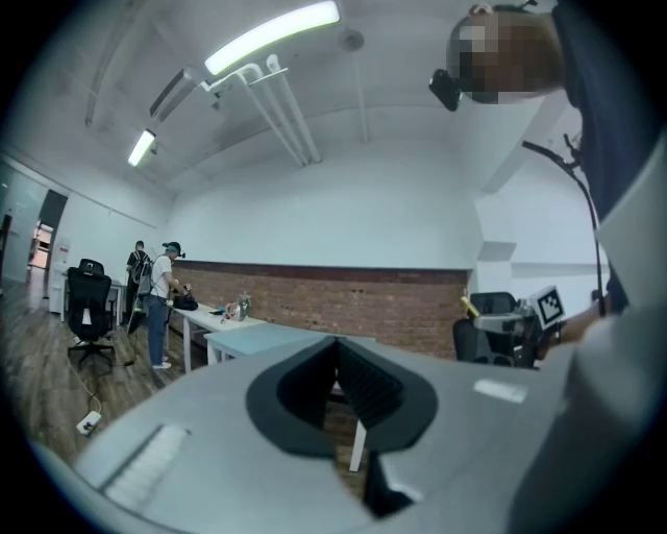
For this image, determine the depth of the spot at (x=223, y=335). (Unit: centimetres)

Roughly 99.2 centimetres.

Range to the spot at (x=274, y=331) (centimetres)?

It's 133.4 centimetres away.

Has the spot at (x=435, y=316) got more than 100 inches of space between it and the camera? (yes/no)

No.

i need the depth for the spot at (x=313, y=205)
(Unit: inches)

Depth: 65.1 inches.

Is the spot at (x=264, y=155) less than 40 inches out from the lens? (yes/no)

No.

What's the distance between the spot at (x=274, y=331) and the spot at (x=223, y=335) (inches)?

Close to 17.9 inches.

